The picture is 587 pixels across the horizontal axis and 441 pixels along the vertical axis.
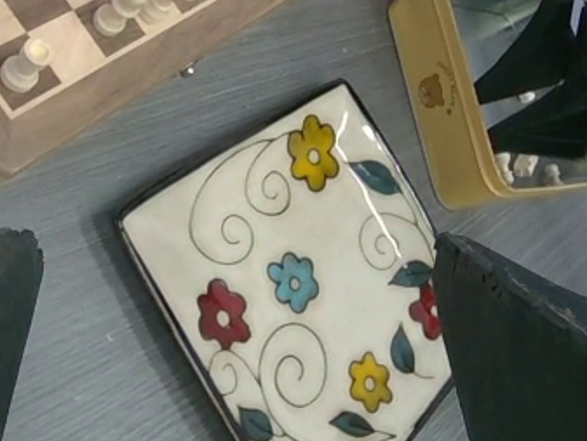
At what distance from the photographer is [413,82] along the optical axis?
0.537 metres

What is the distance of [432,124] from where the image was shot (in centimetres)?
52.6

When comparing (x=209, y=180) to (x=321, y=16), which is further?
(x=321, y=16)

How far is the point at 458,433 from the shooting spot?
0.493 m

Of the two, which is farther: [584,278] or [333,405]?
[584,278]

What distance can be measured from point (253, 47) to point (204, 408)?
23.0 cm

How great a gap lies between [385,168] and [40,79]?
0.800ft

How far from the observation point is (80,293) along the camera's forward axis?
0.339m

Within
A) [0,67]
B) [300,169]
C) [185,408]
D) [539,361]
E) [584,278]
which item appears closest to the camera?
[539,361]

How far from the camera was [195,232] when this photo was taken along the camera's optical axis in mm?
375

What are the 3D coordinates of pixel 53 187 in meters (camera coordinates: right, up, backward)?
(-0.122, 0.017, -0.341)

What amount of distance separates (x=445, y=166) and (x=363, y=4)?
14.3 cm

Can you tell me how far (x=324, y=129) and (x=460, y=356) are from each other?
329 mm

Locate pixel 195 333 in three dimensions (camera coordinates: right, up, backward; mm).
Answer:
(-50, -58, -355)

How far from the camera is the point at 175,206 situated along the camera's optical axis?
0.365 m

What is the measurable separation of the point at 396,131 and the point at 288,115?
126mm

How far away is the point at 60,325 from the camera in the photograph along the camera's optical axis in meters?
0.330

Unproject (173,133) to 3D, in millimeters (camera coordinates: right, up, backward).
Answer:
(-70, 51, -394)

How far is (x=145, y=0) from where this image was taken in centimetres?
32.7

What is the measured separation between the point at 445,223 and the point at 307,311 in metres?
0.171

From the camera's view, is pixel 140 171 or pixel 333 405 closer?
pixel 140 171

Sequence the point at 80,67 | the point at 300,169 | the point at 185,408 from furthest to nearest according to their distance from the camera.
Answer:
the point at 300,169, the point at 185,408, the point at 80,67

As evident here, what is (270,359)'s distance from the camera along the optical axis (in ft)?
1.281
